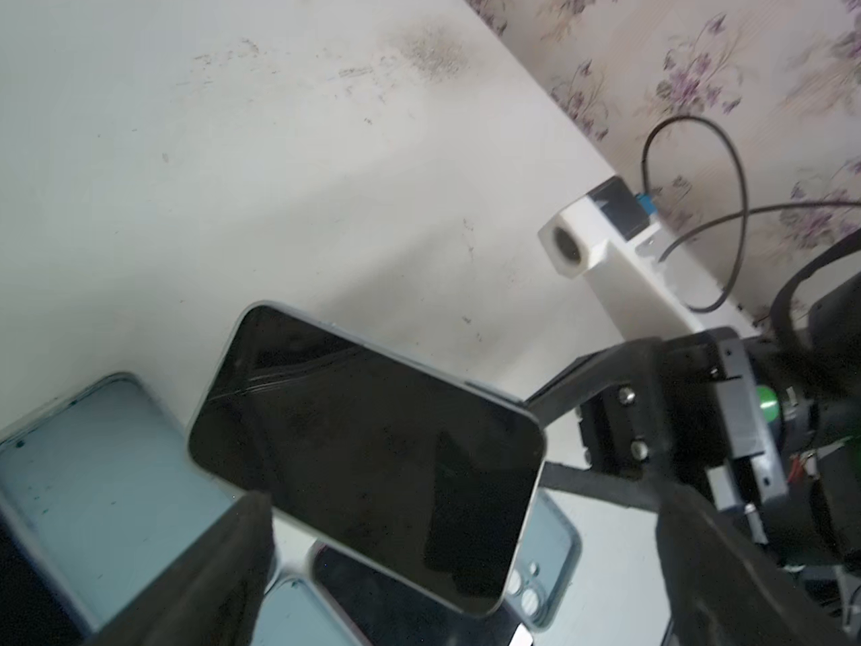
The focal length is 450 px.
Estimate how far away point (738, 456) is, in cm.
17.0
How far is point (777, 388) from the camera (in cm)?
20.9
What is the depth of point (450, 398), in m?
0.190
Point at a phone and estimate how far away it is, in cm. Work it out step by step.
Pixel: (396, 459)
Edge pixels: (210, 391), (524, 522)
Apparent span = √((524 - 210)² + (522 - 391)²) = 340 px
Actual span ≈ 14.1 cm
Depth = focal length × actual span / apparent span = 450 × 14.1 / 340 = 18.7 cm
